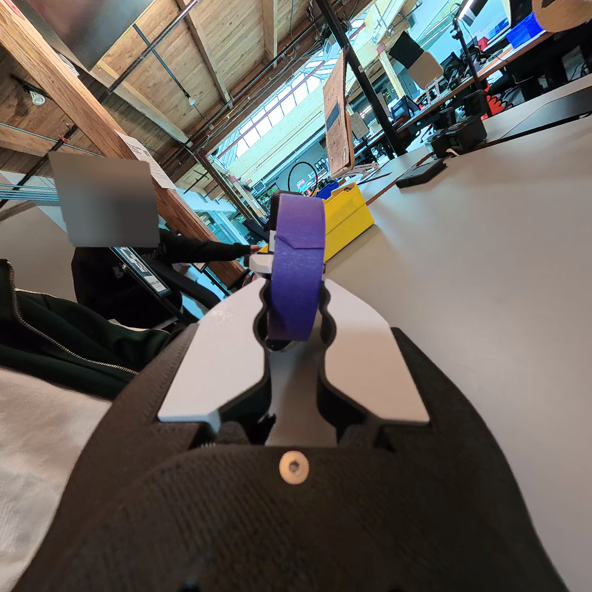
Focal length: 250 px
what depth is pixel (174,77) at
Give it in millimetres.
Seen from the camera, pixel (174,77) lies at a depth of 3734 mm.
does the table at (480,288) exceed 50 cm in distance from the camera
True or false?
False
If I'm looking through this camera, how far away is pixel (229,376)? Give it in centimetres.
From the viewpoint of this photo, pixel (229,376) is 7.4 cm away.
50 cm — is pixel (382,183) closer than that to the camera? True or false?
False
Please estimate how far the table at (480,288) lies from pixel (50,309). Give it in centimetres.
distance from the table at (480,288) to pixel (50,309) is roughly 52.5 cm
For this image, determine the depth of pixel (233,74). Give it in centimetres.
From where the picture was taken, pixel (233,74) is about 482.4 cm away.
